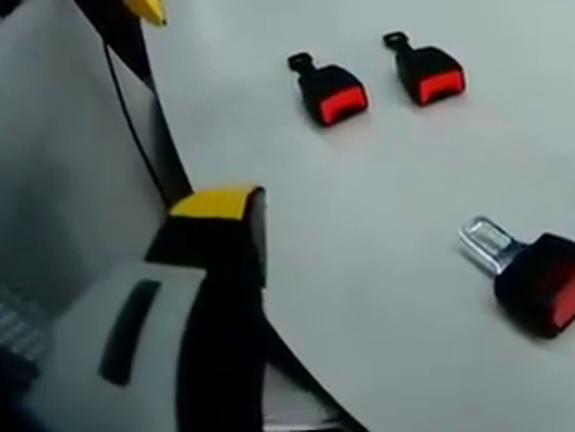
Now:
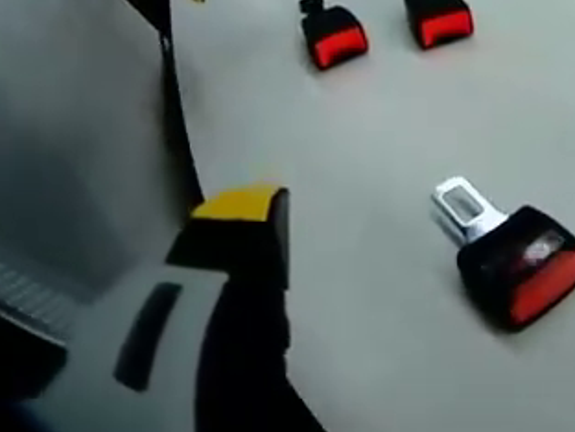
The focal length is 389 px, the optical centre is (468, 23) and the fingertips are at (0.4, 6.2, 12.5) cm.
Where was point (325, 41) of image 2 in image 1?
[327, 100]
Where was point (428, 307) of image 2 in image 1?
[470, 329]
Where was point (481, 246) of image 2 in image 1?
[514, 270]
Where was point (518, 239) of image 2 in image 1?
[547, 259]
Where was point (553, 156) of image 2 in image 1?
[555, 192]
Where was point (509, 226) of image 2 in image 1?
[535, 250]
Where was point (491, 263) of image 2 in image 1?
[524, 282]
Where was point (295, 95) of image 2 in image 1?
[303, 152]
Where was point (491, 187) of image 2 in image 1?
[505, 223]
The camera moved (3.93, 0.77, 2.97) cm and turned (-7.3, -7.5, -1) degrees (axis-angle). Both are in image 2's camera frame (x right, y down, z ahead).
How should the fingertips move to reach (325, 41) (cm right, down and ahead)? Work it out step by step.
Match in image 1: (327, 100)
Lens distortion: small
Corrected for the turn = (327, 100) rotated by (7.3, 7.5, 1) degrees = (383, 46)
Parallax in x = 383 - 325 = 58 px
Pixels from centre = 383 - 468 = -85 px
Depth = (focal length * move right - pixels from centre * move ahead) / parallax = (389 * 3.93 - (-85) * 2.97) / 58 = (1528.77 - (-252.45)) / 58 = 1781.22 / 58 = 30.7 cm
Right of the camera ~ -11.9 cm
Down from the camera ~ 1.5 cm
From the fingertips = (right, down, depth) - fingertips = (-11.9, 1.5, 30.7) - (0.4, 6.2, 12.5) = (-12.3, -4.7, 18.2) cm
If I closed now, would that point be between the fingertips? no
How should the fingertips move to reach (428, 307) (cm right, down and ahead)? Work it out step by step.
Match in image 1: (470, 329)
Lens distortion: too large to triangulate
Depth by eye ~ 14.7 cm
Right of the camera ~ -1.9 cm
Down from the camera ~ 13.4 cm
From the fingertips = (right, down, depth) - fingertips = (-1.9, 13.4, 14.7) - (0.4, 6.2, 12.5) = (-2.3, 7.2, 2.2) cm
If I closed now, would that point be between the fingertips? no
